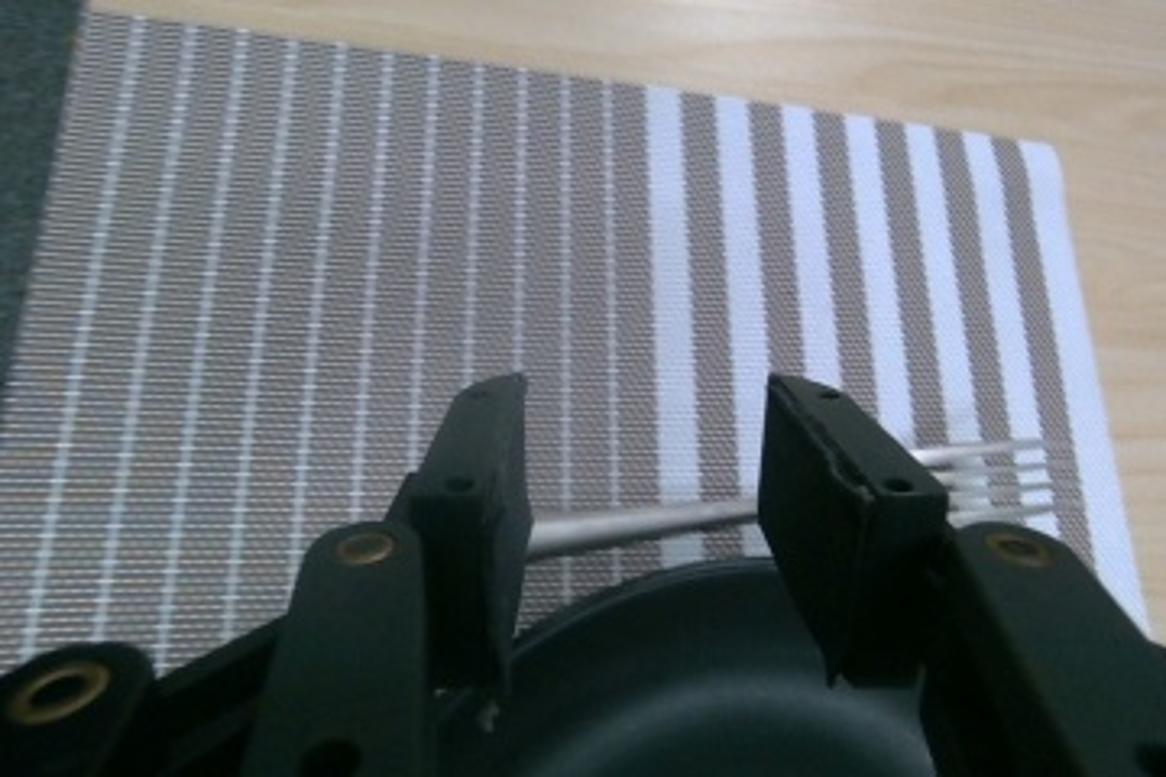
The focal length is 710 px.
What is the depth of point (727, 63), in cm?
22.5
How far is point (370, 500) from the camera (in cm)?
16.9
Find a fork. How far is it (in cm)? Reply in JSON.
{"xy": [568, 532], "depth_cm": 17.7}
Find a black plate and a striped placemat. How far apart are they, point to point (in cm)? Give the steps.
Black plate: pixel (668, 675), depth ≈ 15.8 cm
Striped placemat: pixel (361, 228), depth ≈ 18.5 cm
Gap in the image plane ≈ 13.2 cm
Depth gap = 18.5 - 15.8 = 2.7 cm
Total distance = √(gap in the image plane² + depth gap²) = √(13.2² + 2.7²) = 13.5 cm
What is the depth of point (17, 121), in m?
0.778
